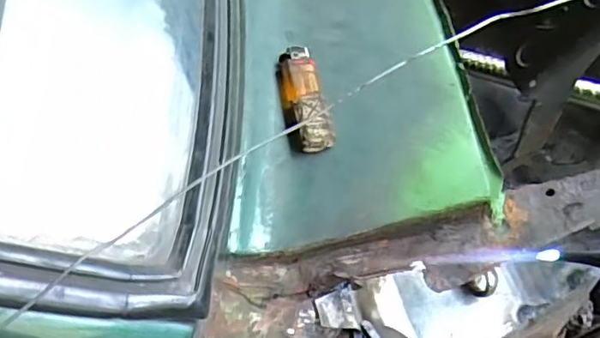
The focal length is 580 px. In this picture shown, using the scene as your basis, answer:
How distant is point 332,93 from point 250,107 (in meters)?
0.058

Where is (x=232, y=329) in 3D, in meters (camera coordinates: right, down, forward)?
(-0.038, 0.091, 0.331)

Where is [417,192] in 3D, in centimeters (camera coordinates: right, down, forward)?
(7.3, 1.5, 36.2)

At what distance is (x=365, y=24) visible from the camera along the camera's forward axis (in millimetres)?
431

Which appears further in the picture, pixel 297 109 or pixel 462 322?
pixel 462 322

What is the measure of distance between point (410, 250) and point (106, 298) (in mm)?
190

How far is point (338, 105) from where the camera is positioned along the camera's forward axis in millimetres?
386

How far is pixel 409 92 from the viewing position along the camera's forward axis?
0.392m

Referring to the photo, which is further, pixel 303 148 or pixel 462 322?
pixel 462 322

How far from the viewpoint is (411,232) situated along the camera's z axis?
14.48 inches

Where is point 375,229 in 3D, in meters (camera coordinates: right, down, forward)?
(0.045, 0.037, 0.352)

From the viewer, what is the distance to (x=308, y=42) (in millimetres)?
415

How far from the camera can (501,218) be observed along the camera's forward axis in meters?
0.389

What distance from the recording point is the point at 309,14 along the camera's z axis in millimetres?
428

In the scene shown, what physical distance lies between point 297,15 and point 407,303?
242 millimetres

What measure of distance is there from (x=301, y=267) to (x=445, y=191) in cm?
10.1

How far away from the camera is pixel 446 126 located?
0.383m

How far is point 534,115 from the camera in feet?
1.141

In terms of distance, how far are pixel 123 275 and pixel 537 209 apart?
0.269 m

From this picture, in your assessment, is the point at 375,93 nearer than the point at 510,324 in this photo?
Yes

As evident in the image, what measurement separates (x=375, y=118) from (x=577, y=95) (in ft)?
0.621
